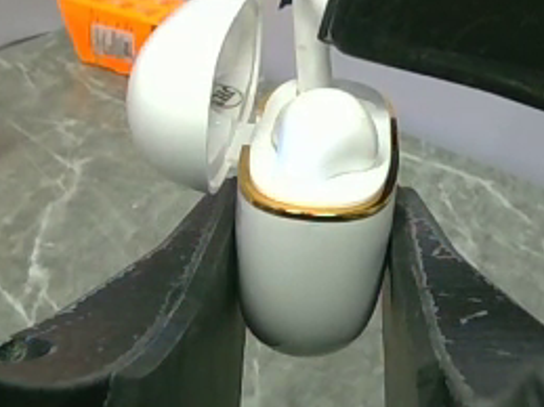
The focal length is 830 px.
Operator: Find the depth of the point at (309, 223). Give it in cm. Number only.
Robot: 11
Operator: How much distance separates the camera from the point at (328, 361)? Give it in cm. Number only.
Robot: 56
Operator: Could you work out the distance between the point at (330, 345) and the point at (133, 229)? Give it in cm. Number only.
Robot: 54
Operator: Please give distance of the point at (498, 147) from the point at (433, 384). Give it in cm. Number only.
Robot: 79
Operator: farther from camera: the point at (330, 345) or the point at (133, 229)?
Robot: point at (133, 229)
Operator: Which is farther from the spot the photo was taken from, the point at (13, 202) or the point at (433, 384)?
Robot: point at (13, 202)
